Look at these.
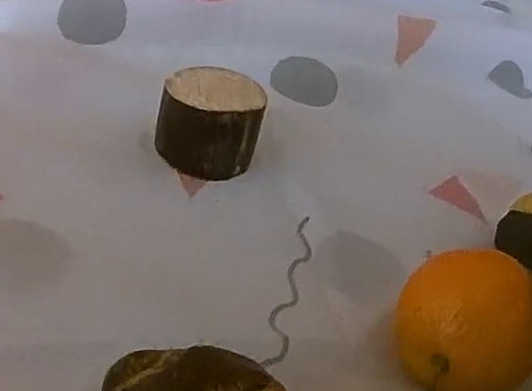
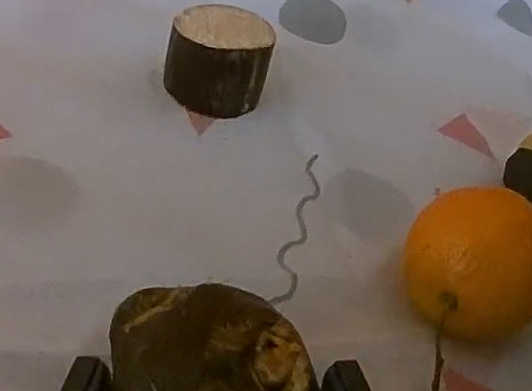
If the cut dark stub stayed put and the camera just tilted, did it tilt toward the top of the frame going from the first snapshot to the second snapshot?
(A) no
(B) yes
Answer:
(A) no
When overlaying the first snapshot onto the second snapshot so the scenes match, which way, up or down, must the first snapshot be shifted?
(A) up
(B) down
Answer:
(A) up
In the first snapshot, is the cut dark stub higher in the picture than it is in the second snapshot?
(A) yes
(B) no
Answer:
(B) no
